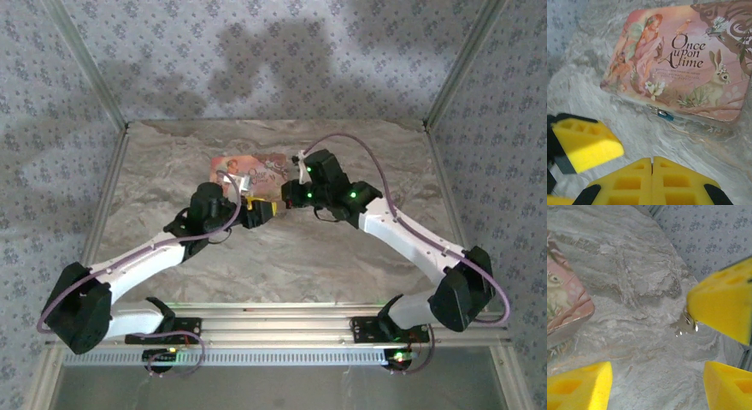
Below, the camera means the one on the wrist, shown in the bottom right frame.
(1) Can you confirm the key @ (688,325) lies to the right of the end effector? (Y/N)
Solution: Y
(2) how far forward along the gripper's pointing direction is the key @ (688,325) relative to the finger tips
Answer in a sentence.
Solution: The gripper's remaining advance to be level with the key @ (688,325) is 29 mm.
